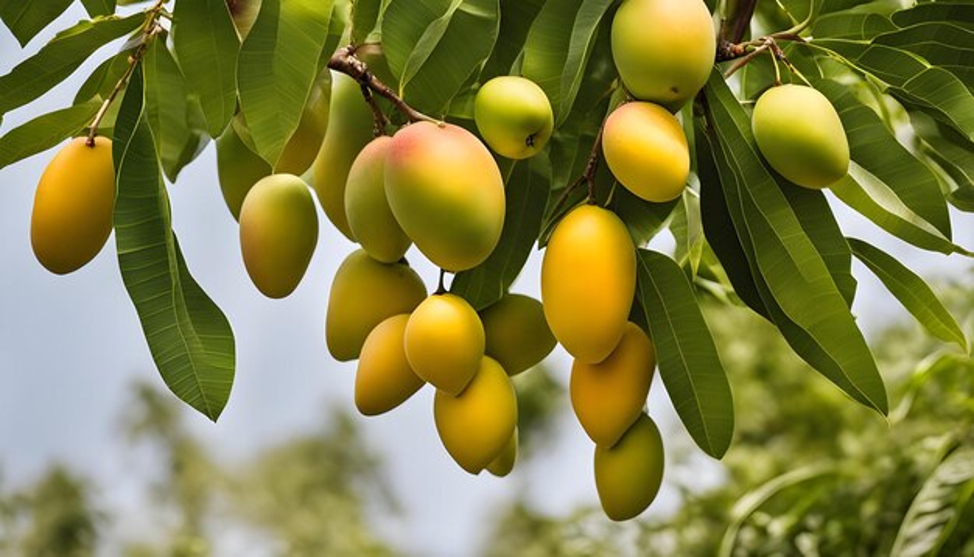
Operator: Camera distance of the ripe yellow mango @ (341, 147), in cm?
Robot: 153.7 cm, roughly.
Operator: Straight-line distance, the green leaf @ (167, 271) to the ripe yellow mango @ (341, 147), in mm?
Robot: My estimate is 200 mm.
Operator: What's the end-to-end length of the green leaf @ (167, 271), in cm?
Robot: Probably 24.5 cm.
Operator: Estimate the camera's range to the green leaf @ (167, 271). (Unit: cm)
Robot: Around 140.2 cm.
